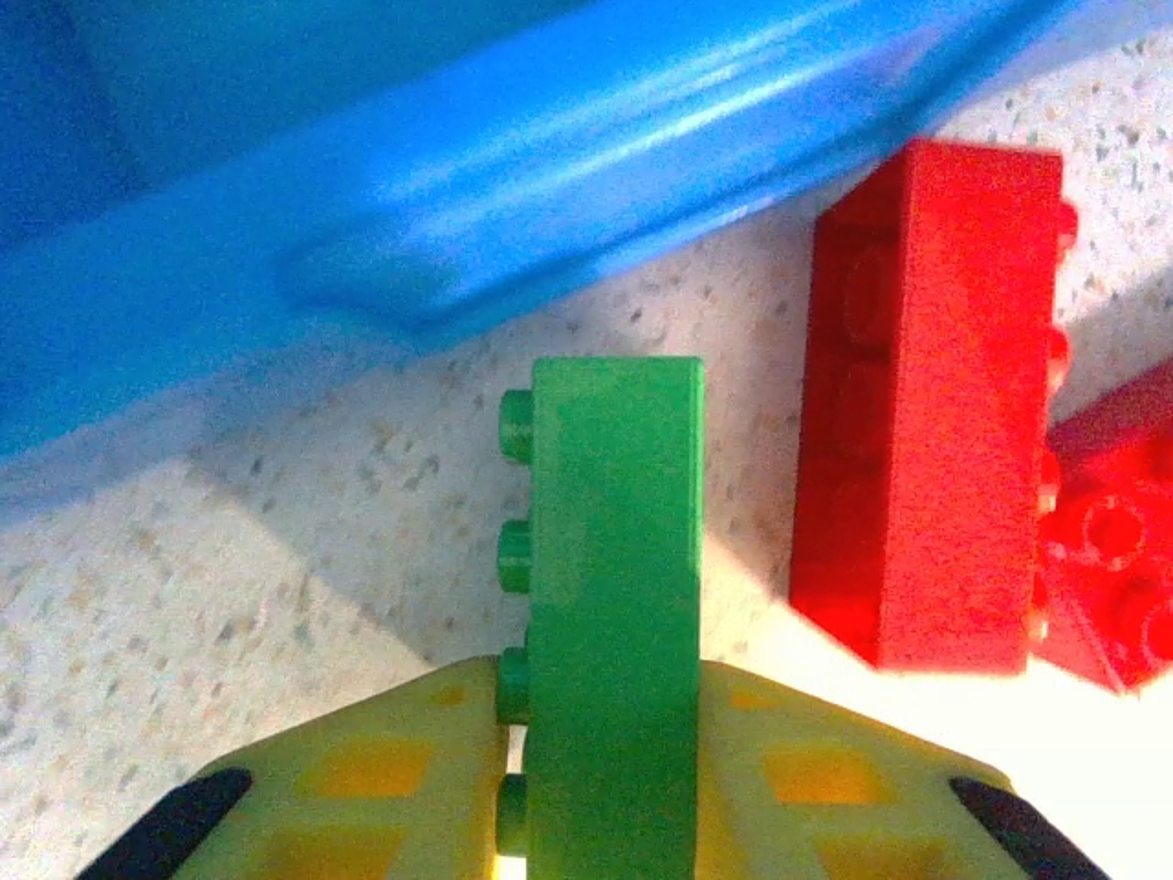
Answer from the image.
How about the red lego at <935, 352>, does it exceed 6 cm across?
Answer:
No.
So how long's the red lego at <935, 352> (centimetres)? No need to be exact. Leave out the unit.
Answer:
6
Along the viewing direction, how far away is the red lego at <935, 352> (centimetres)? No need to be exact. Leave out the unit.
Answer:
8
